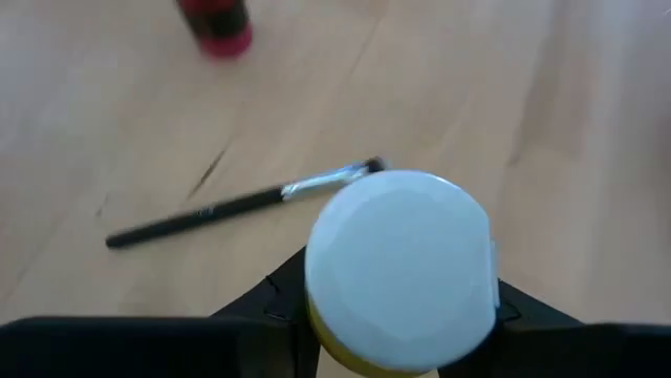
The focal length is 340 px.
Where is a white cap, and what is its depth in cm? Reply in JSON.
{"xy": [402, 269], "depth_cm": 5.6}
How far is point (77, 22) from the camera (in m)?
0.196
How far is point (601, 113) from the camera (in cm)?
18.4
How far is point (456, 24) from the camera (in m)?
0.201
